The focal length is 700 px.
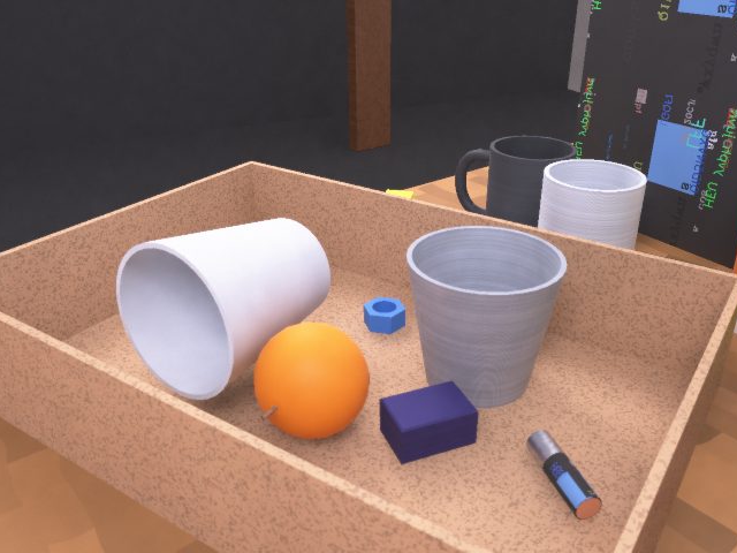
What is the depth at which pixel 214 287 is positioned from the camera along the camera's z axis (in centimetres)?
34.2

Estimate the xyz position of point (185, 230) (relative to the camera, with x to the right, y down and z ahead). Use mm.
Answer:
(-139, -35, 535)

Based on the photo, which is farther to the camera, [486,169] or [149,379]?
[486,169]

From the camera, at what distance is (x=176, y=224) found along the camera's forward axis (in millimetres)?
526

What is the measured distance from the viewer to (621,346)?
44.5 centimetres

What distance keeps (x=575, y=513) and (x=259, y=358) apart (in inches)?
6.79

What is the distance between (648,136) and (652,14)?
0.099 m

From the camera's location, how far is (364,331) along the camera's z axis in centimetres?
47.7

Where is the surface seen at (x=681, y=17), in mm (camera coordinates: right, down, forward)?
(247, -205, 543)

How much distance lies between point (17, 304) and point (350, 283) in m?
0.227

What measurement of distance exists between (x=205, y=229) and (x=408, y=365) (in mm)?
211

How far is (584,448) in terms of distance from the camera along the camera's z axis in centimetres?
36.9

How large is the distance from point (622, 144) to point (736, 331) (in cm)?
21.5

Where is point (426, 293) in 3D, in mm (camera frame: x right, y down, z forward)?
(31, 9, 373)

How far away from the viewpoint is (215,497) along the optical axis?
0.979ft

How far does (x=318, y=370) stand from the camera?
0.346 metres

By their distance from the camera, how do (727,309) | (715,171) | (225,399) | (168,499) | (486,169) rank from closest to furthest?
1. (168,499)
2. (727,309)
3. (225,399)
4. (715,171)
5. (486,169)

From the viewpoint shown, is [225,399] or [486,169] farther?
[486,169]

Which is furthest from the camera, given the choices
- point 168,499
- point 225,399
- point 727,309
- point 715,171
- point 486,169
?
point 486,169

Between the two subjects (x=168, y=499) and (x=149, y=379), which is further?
(x=149, y=379)

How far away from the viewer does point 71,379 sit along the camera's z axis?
333 mm

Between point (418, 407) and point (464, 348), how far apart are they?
4.1 centimetres

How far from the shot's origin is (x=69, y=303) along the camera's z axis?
46.7cm
